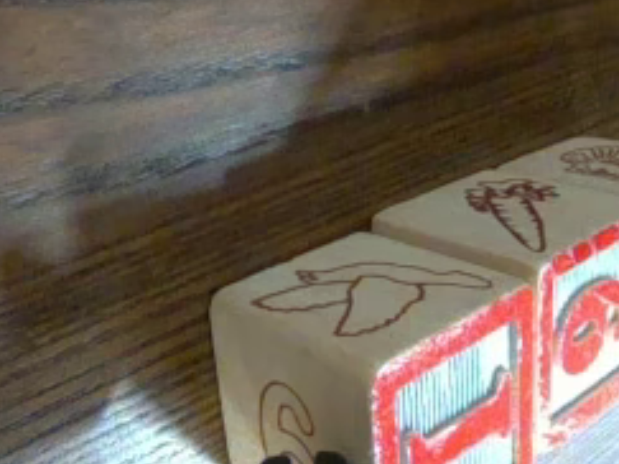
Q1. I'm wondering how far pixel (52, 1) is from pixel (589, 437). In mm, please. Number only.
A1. 158

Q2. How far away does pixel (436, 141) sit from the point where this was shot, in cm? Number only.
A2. 13.5

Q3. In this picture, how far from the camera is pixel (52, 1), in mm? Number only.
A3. 88

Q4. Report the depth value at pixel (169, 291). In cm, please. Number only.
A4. 10.6

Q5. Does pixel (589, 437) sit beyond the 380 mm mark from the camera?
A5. no

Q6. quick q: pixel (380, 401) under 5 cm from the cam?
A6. no

